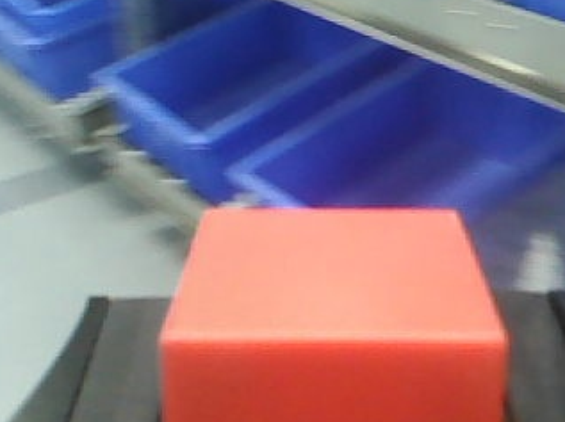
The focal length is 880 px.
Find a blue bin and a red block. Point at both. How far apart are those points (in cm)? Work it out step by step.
Blue bin: at (430, 136), depth ≈ 167.9 cm
Red block: at (335, 348), depth ≈ 8.3 cm
Gap in the image plane ≈ 19.9 cm
Depth gap = 167.9 − 8.3 = 159.6 cm
Distance = √(gap in the image plane² + depth gap²) = √(19.9² + 159.6²) = 160.8 cm
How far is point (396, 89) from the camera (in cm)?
159.8
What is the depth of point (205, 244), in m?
0.101
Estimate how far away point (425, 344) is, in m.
0.081
